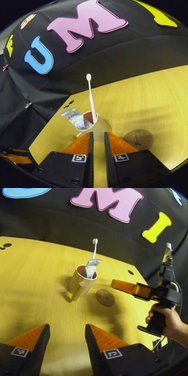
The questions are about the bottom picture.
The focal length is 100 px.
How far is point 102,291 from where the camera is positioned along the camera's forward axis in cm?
44.8

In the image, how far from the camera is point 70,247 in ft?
2.12

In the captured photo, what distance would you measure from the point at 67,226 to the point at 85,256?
0.24m

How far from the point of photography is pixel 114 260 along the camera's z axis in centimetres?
78.9

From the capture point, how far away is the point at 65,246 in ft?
2.06

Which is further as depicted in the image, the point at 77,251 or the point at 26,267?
the point at 77,251

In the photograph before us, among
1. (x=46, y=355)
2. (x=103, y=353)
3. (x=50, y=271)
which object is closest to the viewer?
(x=103, y=353)

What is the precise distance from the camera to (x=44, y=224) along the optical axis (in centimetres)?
44.9

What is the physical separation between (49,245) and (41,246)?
2.53 inches

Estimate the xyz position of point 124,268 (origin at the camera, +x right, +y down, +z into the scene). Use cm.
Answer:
(23.5, -11.3, 75.3)

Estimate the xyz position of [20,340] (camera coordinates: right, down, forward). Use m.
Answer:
(-0.075, 0.076, 0.073)

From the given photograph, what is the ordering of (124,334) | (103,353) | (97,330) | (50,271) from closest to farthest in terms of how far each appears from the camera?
(103,353) → (97,330) → (124,334) → (50,271)

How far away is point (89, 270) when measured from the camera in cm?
30.3

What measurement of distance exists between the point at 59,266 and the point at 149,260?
2.499 feet

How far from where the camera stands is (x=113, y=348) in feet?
0.27

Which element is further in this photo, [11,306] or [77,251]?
[77,251]

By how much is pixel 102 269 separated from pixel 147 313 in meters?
0.38

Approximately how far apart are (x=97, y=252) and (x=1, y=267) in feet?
1.97

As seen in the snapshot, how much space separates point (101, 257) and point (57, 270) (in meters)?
0.39

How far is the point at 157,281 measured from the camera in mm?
881

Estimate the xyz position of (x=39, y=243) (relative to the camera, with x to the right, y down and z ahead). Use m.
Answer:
(-0.326, -0.279, 0.534)

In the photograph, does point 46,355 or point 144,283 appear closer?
point 46,355

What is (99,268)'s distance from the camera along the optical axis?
592mm
